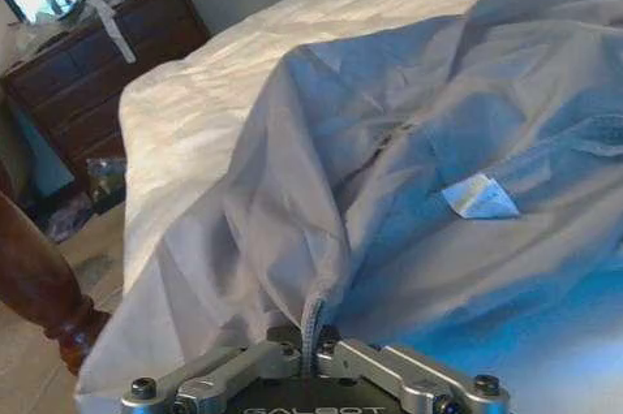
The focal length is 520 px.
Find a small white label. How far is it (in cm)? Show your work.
Pixel: (475, 197)
Edges: (443, 195), (508, 195)
Size in the image = 508 − 443 = 65 px
True size ≈ 3.4 cm
Distance = focal length × true size ÷ size in the image = 520 × 3.4 ÷ 65 = 27.2 cm
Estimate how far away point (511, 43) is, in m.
0.34
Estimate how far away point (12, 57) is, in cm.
293.4
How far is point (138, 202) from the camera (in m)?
0.71
